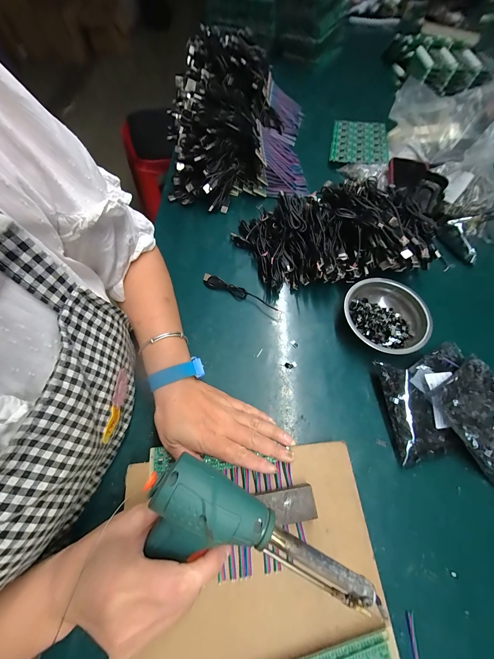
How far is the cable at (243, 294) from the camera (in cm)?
42.3
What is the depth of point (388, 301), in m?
0.380
